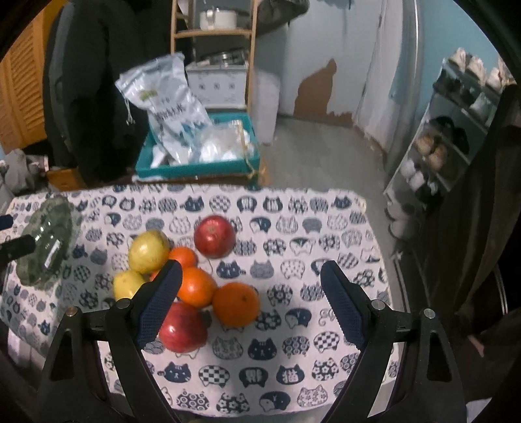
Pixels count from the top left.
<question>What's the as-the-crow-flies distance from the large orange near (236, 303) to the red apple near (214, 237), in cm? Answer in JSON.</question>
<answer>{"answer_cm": 10.6}</answer>
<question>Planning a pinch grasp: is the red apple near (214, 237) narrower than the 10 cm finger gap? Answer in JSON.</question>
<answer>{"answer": true}</answer>
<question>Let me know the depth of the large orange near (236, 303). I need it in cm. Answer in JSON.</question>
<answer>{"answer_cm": 24.0}</answer>
